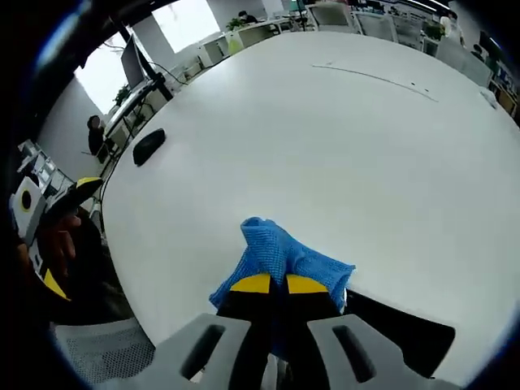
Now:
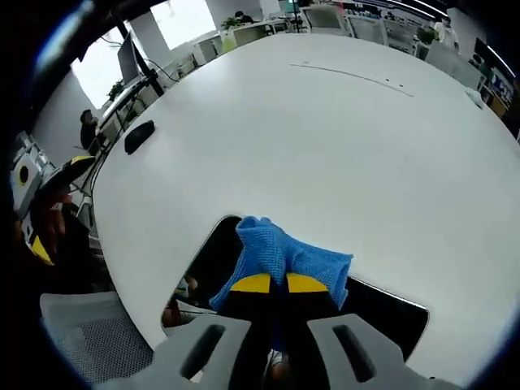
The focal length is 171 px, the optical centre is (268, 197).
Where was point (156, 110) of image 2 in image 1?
[165, 116]
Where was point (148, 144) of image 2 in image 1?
[158, 154]
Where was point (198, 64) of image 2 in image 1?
[204, 66]
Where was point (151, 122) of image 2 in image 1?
[161, 130]
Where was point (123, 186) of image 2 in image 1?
[133, 199]
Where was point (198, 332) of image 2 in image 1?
on the gripper
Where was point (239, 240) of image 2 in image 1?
hidden
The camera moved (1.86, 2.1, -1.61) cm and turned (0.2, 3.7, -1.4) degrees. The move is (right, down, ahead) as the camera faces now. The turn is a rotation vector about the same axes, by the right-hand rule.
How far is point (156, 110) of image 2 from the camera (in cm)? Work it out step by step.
In image 1: (165, 116)
Lens distortion: too large to triangulate
Estimated depth: about 41.2 cm
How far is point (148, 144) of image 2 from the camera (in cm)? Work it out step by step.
In image 1: (158, 154)
Lens distortion: too large to triangulate
Estimated depth: about 30.1 cm
